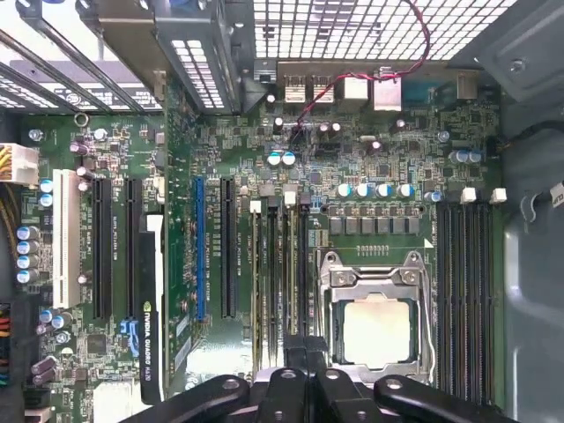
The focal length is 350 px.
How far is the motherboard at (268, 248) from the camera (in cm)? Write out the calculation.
Real size: about 31.0 cm
Edges: (33, 254), (500, 244)
Size in pixels = sqrt((500 - 33)^2 + (254 - 244)^2) = 467 px
Distance from the camera = focal length * real size / size in pixels = 350 * 31.0 / 467 = 23.2 cm
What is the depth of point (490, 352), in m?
0.233
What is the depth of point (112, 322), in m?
0.227
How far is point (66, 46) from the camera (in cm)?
14.1
